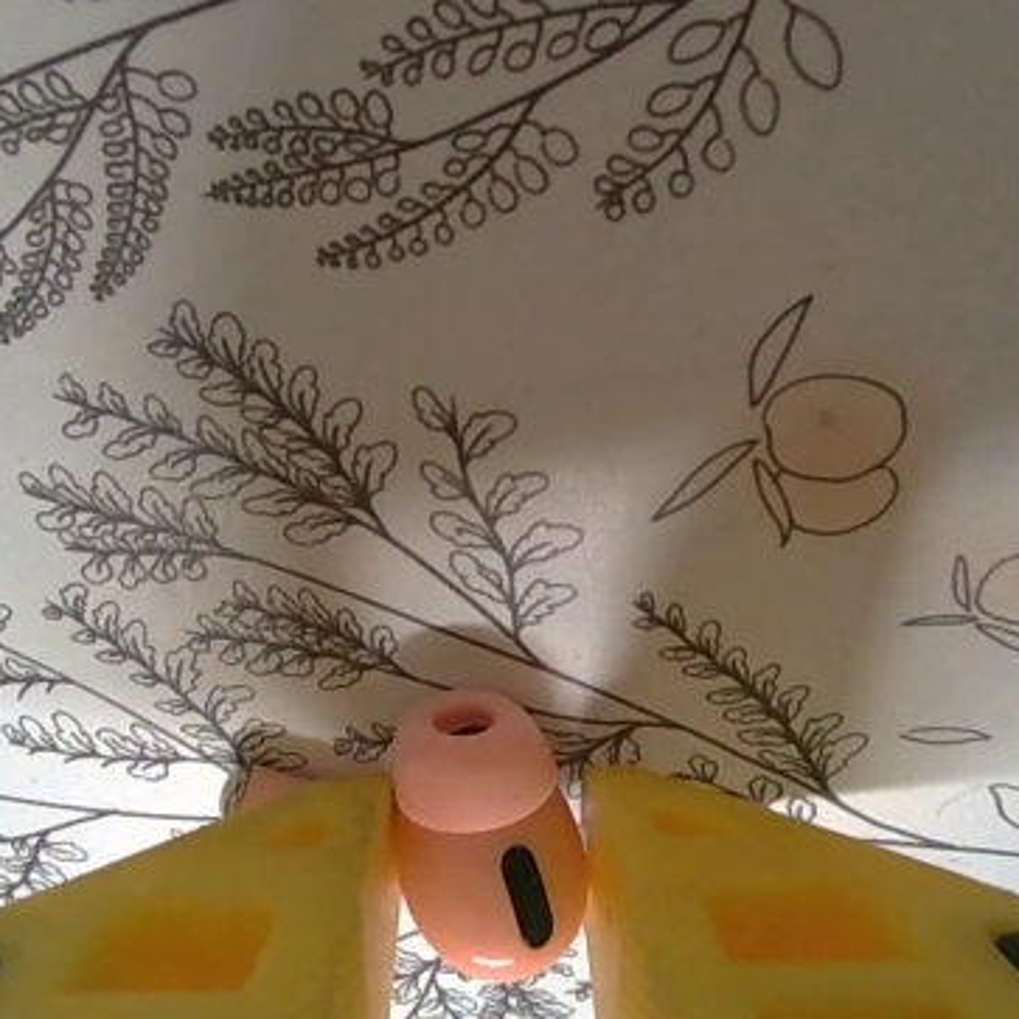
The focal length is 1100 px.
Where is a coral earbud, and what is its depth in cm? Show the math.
Position in the image: (489, 857)
Edges: (432, 699), (531, 976)
Apparent size = √((531 − 432)² + (976 − 699)²) = 294 px
Physical size ≈ 2.3 cm
Distance from the camera = focal length × physical size ÷ apparent size = 1100 × 2.3 ÷ 294 = 8.6 cm
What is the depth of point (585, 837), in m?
0.09
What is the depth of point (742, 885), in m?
0.07
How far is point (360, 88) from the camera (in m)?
0.07
